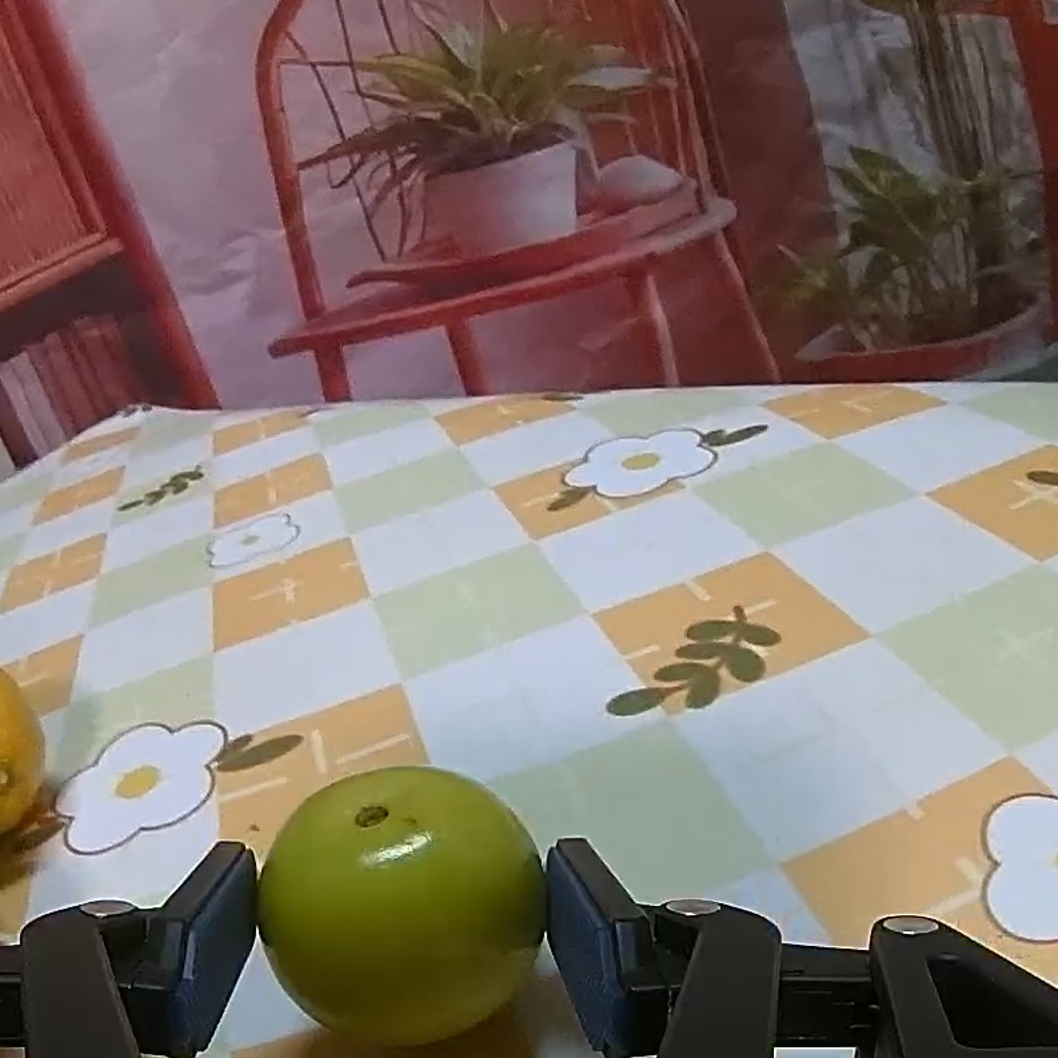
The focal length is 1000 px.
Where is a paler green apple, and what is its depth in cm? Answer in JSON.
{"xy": [403, 902], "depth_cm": 13.1}
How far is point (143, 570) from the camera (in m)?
0.42
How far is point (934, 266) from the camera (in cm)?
91.3
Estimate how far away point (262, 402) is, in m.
0.92
